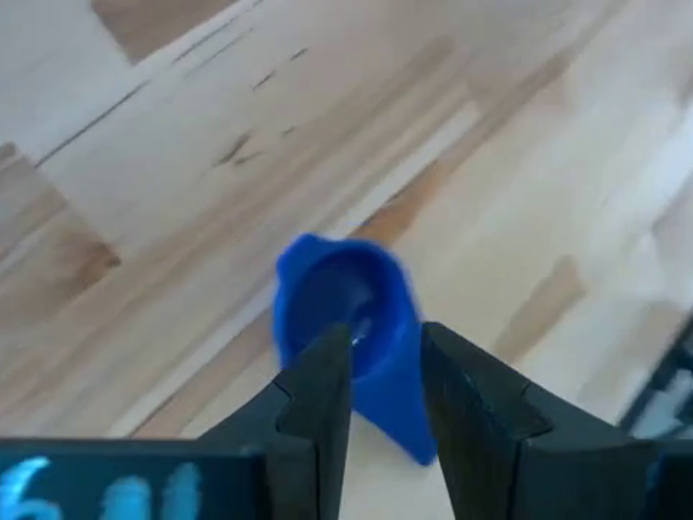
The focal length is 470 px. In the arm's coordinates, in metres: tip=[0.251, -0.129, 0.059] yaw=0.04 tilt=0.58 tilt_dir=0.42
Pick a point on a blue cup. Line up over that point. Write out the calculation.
Blue cup: at (342, 286)
Going straight down, the gripper lands at: (291, 300)
Error right in the image ≈ 0.024 m
Error up in the image ≈ 0.001 m
Image right, in the arm's axes = (cos(yaw), sin(yaw)) = (cos(0.04), sin(0.04)) = (0.999, 0.040)
Image up, in the arm's axes = (-sin(yaw), cos(yaw)) = (-0.040, 0.999)
Move = error right × image right + error up × image up = 0.024 × (0.999, 0.040) + 0.001 × (-0.040, 0.999) = (0.024, 0.002) m
Goal = tip + move = (0.251, -0.129) + (0.024, 0.002) = (0.275, -0.127) m
Length of the move = √(0.024² + 0.002²) = 0.024 m
Lined up before moving (within 0.02 m)? 0.024 ≥ 0.02, so no
